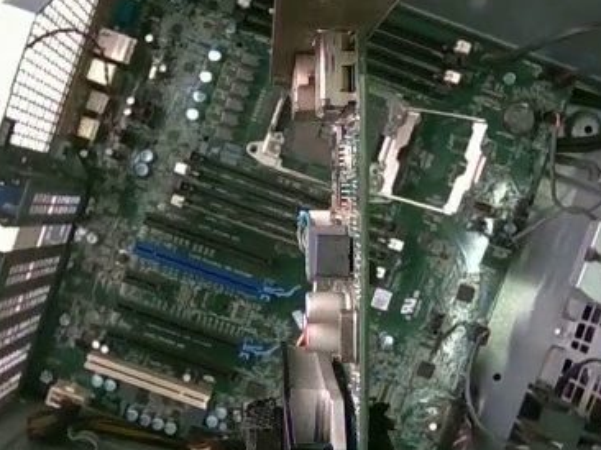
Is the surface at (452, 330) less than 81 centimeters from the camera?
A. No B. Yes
B

